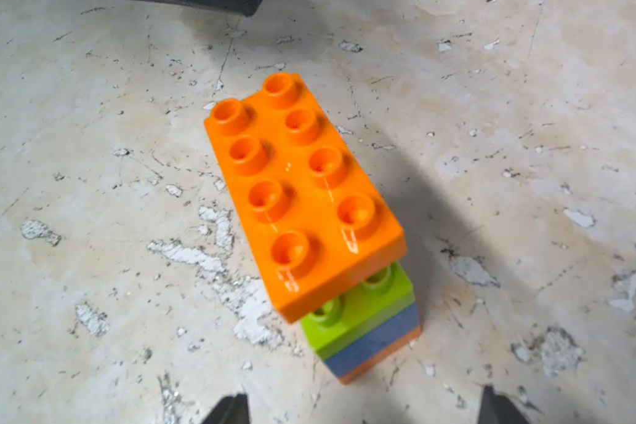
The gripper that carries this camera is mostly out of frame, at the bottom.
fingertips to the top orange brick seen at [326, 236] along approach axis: 0.6 in
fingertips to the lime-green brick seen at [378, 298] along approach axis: 0.9 in
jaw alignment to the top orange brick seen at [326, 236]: 0.2 in left, then 1.5 in up
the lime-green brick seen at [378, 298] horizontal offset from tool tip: 0.3 in right
